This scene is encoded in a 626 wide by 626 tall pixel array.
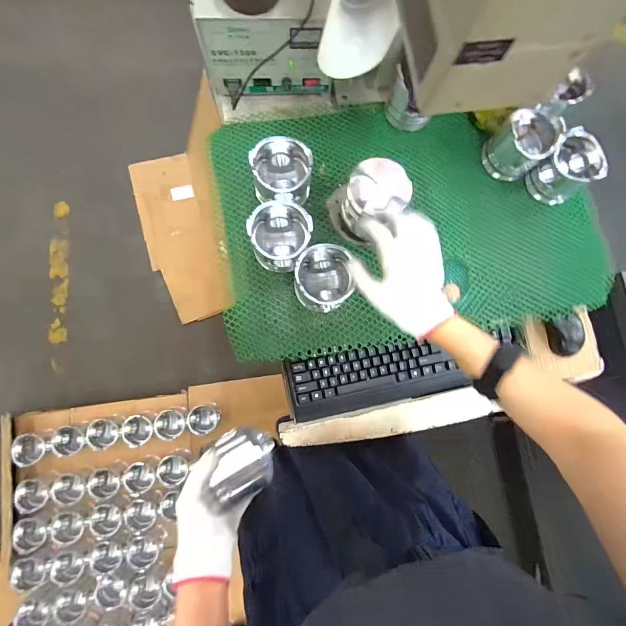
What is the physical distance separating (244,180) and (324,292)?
25.6 centimetres

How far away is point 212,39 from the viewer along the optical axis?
1.716 feet

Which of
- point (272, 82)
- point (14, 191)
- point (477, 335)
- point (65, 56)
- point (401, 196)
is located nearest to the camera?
point (477, 335)

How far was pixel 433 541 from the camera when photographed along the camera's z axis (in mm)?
395

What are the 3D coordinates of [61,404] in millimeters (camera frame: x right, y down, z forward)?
(-970, 353, 1315)

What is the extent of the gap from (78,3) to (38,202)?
962 mm

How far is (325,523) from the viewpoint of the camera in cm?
45.0

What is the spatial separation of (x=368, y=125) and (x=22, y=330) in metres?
1.556

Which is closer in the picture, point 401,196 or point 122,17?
point 401,196

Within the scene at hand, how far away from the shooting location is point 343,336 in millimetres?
563

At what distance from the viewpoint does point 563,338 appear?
64.3 centimetres

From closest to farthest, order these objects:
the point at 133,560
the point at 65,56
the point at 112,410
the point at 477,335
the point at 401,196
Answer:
the point at 477,335
the point at 401,196
the point at 133,560
the point at 112,410
the point at 65,56

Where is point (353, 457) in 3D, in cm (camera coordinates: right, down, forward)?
(7.9, 27.8, 65.2)

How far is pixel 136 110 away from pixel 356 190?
1.952 metres

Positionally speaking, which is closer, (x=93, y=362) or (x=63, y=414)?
(x=63, y=414)

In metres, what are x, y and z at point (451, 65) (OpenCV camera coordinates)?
(0.083, -0.149, 0.204)

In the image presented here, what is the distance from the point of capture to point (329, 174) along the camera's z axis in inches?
23.50

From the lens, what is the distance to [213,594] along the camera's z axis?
0.371 m

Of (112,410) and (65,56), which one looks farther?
(65,56)

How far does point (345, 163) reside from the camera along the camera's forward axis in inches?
23.76

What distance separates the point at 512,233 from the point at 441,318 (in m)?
0.324

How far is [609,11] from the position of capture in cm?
18.6

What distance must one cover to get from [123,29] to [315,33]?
1823 mm
